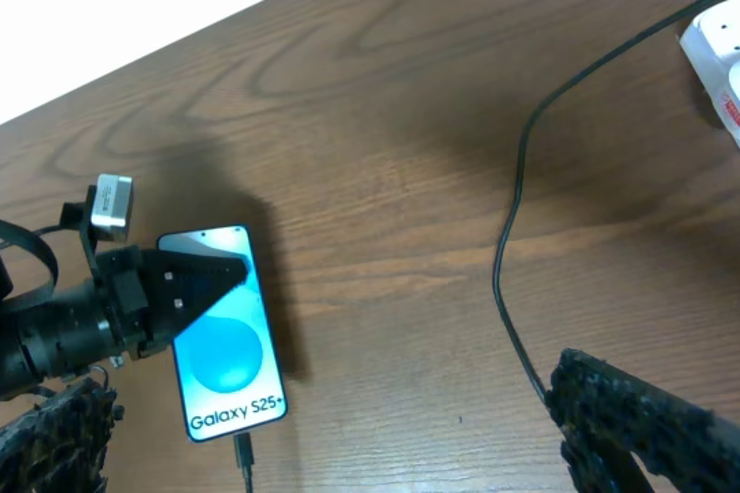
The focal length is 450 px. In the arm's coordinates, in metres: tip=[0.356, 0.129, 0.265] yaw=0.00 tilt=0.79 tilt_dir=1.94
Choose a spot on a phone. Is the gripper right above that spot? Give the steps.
Phone: at (232, 395)
Going straight down, the gripper lands at: (435, 389)
Offset right in the image ≈ -0.138 m
Offset up in the image ≈ -0.005 m
Image right, in the arm's axes = (cos(yaw), sin(yaw)) = (cos(0.00), sin(0.00)) = (1.000, 0.000)
Image up, in the arm's axes = (-sin(yaw), cos(yaw)) = (0.000, 1.000)
Move = offset right × image right + offset up × image up = -0.138 × (1.000, 0.000) + (-0.005) × (0.000, 1.000) = (-0.138, -0.005) m
Goal = tip + move = (0.356, 0.129) + (-0.138, -0.005) = (0.218, 0.124) m
Distance to move = √((-0.138)² + (-0.005)²) = 0.138 m
Lined up (within 0.02 m)? 0.138 ≥ 0.02, so no
